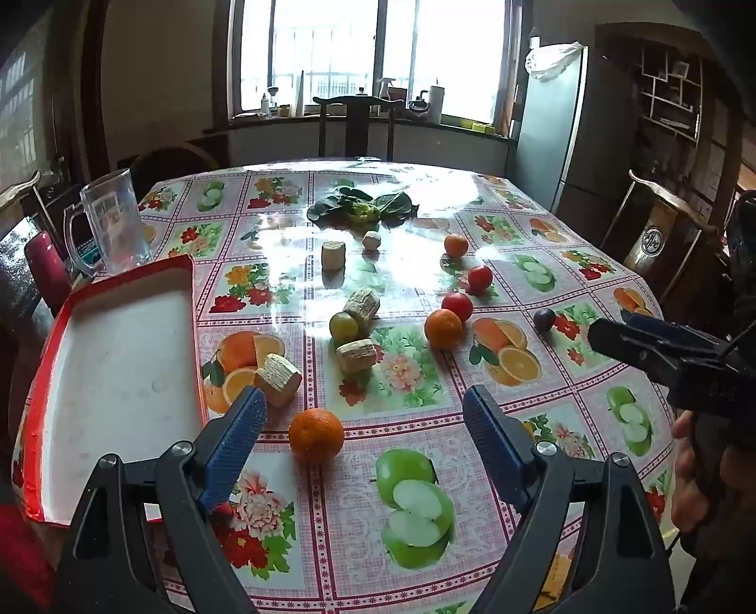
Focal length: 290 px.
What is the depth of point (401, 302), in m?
0.32
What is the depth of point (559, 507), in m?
0.04
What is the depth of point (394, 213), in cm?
45.8
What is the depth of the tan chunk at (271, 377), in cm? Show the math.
Actual size ≈ 3.2 cm
Endpoints: (259, 368), (295, 394)
Apparent size = sqrt((295 - 259)^2 + (394 - 368)^2) = 44 px
Depth = focal length * actual size / apparent size = 290 * 3.2 / 44 = 21.1 cm
